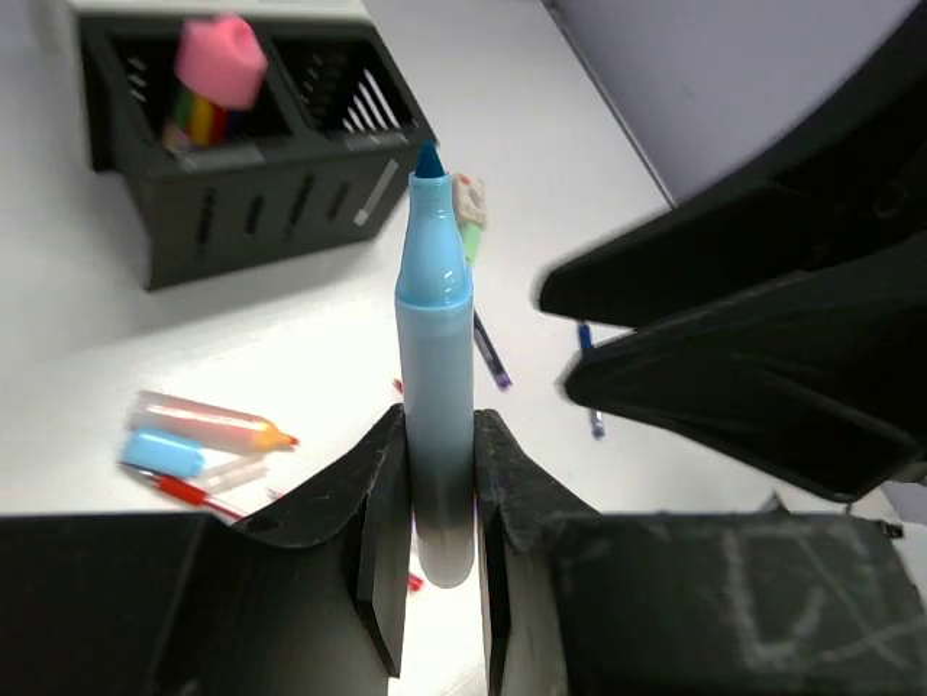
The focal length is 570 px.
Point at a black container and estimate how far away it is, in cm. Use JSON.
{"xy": [248, 174], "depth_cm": 32.0}
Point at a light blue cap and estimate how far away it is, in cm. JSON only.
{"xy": [161, 454], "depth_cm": 34.2}
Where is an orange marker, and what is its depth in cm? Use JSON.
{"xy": [219, 424], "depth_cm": 36.9}
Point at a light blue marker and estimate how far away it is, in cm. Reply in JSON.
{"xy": [438, 334], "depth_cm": 10.7}
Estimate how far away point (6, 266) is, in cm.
35.2
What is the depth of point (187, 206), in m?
0.319
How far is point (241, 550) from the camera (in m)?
0.034
